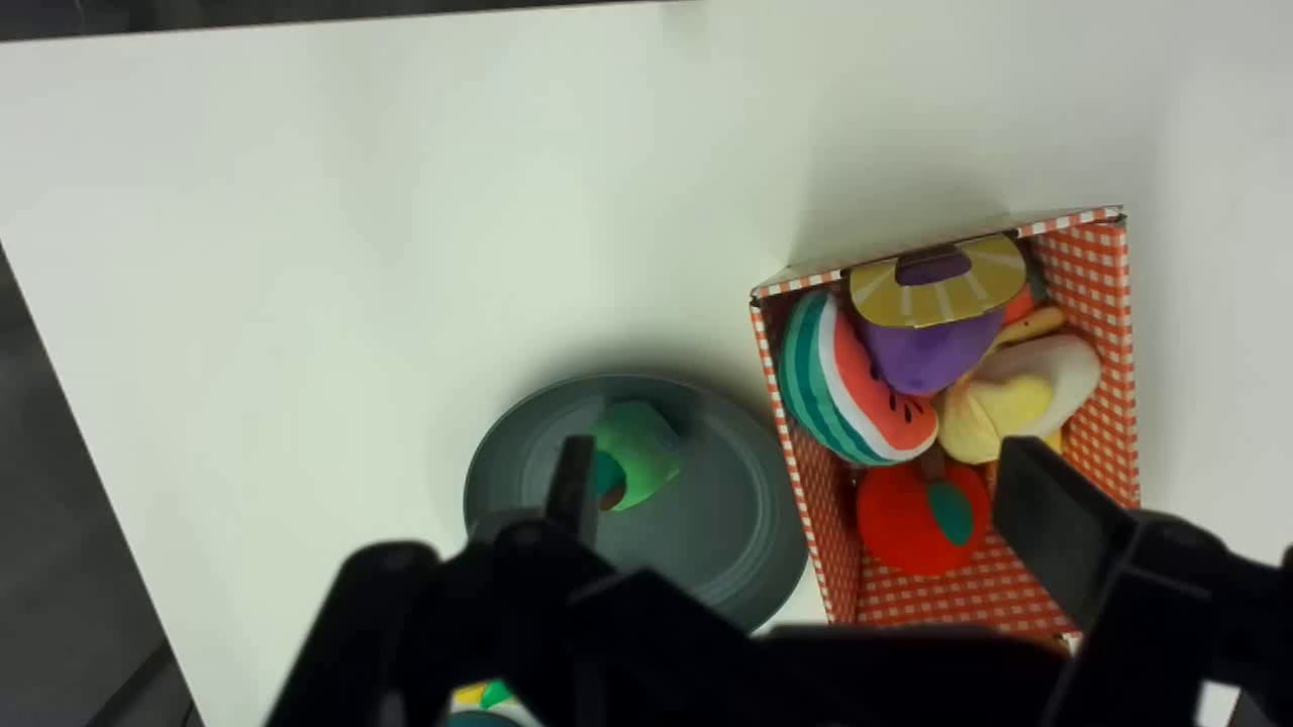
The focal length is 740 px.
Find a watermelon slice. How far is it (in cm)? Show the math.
Pixel: (873, 422)
Endpoints: (805, 428), (873, 365)
Span in the image = √((873 - 805)² + (428 - 365)²) = 93 px
Actual span ≈ 4.9 cm
Distance = focal length · actual span / span in the image = 740 · 4.9 / 93 = 39.0 cm
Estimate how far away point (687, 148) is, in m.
0.459
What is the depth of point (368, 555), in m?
0.107
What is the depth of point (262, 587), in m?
0.665
